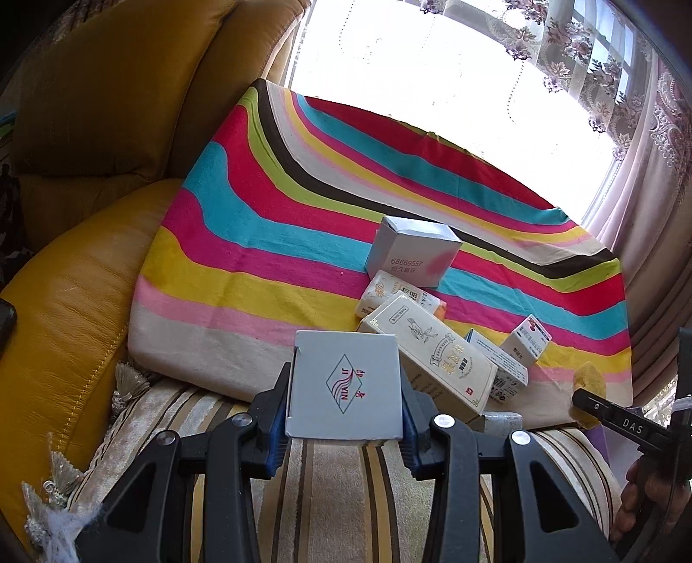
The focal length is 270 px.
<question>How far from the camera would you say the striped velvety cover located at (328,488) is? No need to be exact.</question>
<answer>11 centimetres</answer>
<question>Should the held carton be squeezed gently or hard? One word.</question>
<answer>Gently</answer>
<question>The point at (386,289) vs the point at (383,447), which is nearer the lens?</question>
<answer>The point at (383,447)</answer>
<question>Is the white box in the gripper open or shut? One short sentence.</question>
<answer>The white box is shut.</answer>
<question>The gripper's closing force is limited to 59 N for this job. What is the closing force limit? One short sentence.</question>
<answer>The closing force limit is 59 N.</answer>
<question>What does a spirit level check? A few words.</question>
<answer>Whether a surface is level</answer>
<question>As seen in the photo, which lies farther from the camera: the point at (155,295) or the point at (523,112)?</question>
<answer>The point at (523,112)</answer>
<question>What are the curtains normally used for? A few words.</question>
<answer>Covering a window</answer>
